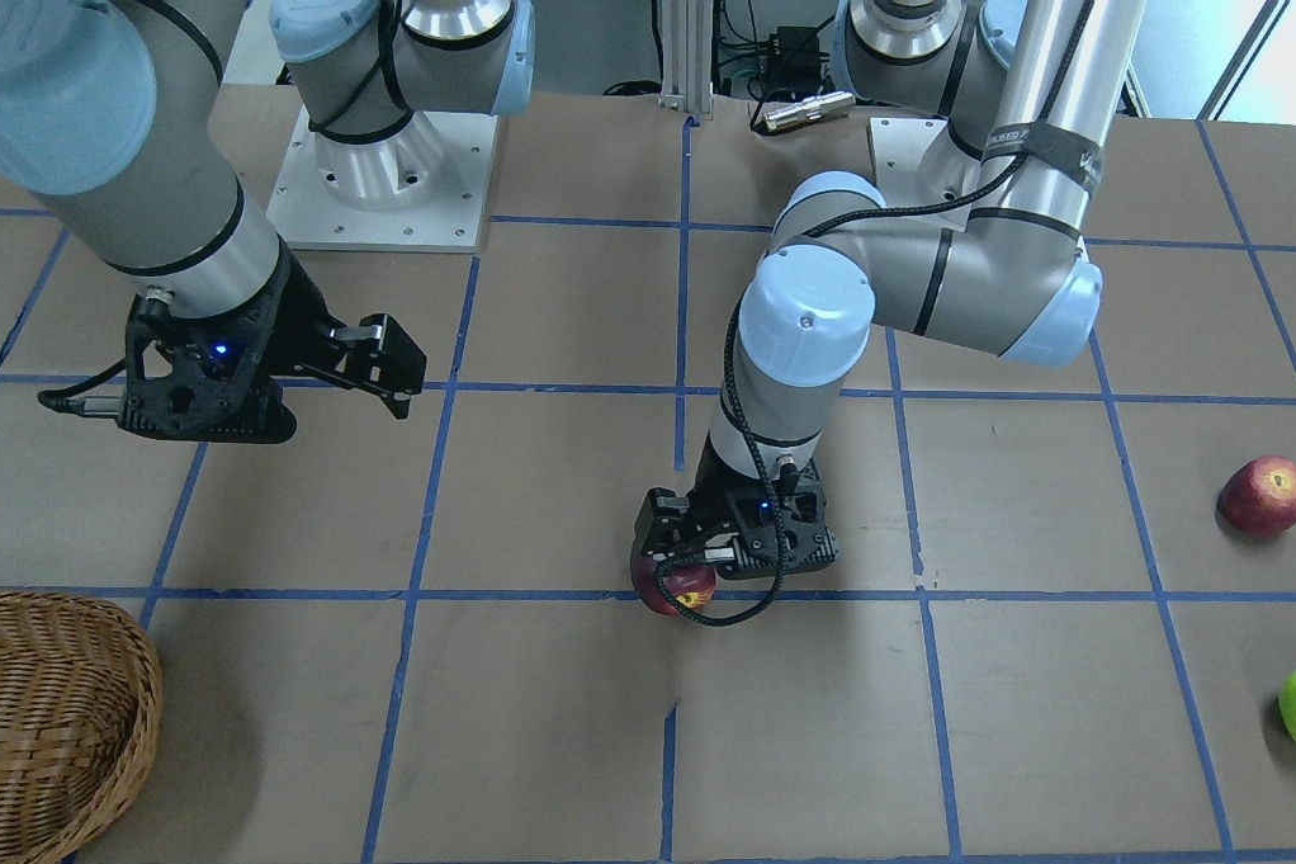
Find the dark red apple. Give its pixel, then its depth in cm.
(689, 586), 79.5 cm
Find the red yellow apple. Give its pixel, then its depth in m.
(1266, 495), 0.869 m
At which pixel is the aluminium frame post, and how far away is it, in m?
(686, 24), 1.088 m
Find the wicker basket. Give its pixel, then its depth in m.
(46, 706), 0.755 m
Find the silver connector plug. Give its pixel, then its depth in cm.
(813, 107), 118.3 cm
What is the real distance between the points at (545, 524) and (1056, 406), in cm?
56.9
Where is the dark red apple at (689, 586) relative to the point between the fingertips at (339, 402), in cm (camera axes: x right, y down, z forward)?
24.0, 15.4, 16.1
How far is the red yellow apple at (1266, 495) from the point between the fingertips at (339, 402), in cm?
84.0
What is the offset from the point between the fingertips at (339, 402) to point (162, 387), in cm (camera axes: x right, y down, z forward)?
-0.9, 0.4, -17.8
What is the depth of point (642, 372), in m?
0.984
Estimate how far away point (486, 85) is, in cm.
92.6
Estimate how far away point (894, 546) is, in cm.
89.1
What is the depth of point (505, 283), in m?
1.033
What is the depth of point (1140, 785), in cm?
78.3
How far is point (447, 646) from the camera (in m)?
0.820
